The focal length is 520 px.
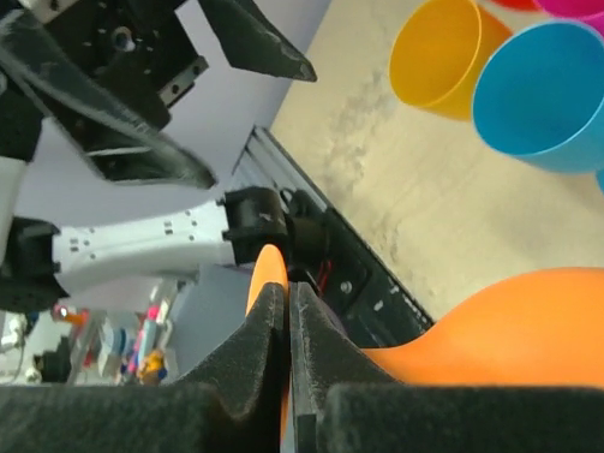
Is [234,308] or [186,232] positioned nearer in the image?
[186,232]

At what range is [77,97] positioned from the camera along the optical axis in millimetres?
254

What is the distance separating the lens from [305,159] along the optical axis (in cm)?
76.8

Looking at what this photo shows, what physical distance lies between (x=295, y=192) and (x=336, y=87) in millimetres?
158

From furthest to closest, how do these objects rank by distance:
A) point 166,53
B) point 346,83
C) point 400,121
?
point 346,83
point 400,121
point 166,53

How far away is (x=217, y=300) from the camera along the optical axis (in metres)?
0.89

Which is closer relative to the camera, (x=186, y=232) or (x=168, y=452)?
(x=168, y=452)

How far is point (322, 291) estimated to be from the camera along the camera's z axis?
0.67 m

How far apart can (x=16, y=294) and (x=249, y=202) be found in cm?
26.6

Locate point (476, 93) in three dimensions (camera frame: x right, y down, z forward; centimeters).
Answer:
(11.1, -8.5, 33.6)

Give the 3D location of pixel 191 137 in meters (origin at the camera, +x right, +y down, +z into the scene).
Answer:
(-0.181, -0.145, 0.852)

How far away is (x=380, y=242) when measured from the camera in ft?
2.02

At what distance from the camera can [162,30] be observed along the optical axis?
12.71 inches

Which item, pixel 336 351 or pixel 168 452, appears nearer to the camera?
pixel 168 452

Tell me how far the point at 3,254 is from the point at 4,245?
13 millimetres

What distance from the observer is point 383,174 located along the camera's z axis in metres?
0.63

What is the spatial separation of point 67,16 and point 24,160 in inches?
6.91

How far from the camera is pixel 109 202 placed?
84.8cm

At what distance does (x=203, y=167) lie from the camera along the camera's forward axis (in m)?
0.26

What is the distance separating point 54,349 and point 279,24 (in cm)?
135.5

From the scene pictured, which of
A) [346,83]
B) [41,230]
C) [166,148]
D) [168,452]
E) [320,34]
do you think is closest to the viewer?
[168,452]

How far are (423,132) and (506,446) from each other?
0.58 m

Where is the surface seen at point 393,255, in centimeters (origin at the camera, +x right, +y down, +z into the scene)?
(10.3, 3.3, 59.6)
